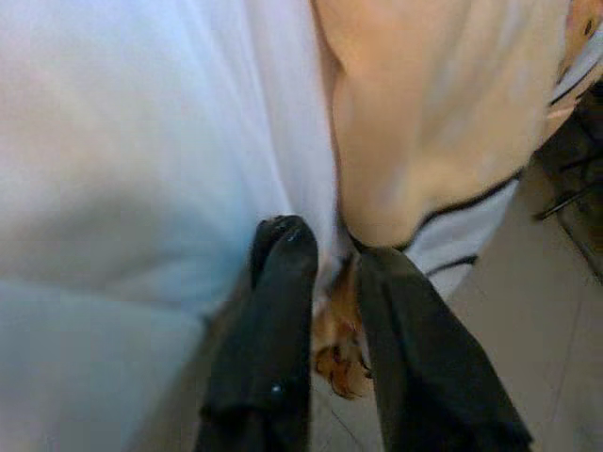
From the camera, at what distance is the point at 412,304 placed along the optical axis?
2.72 inches

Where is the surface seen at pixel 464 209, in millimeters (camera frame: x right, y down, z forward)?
(56, -6, 132)

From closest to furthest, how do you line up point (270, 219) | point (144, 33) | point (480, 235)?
point (144, 33)
point (270, 219)
point (480, 235)

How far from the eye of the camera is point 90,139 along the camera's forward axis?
64mm

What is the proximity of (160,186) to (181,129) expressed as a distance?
11 mm

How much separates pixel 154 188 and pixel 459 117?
0.078 meters

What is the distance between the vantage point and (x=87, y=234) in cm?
6.7

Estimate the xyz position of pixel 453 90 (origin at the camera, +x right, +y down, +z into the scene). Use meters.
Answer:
(0.035, -0.032, 0.090)

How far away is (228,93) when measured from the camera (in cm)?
7.9

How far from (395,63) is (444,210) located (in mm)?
60

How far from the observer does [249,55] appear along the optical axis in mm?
80

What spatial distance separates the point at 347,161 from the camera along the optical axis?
0.099 metres

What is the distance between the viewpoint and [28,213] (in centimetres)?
6.1

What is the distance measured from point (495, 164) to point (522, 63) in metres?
0.031

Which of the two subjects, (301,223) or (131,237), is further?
(301,223)

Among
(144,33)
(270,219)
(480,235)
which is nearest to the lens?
(144,33)

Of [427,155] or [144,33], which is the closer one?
[144,33]

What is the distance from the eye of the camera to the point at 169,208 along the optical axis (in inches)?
2.93

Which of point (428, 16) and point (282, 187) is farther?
point (282, 187)

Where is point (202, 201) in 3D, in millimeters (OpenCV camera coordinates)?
(-21, -6, 79)

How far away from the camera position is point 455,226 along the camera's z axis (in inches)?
5.38

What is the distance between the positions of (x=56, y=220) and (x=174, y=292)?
26mm
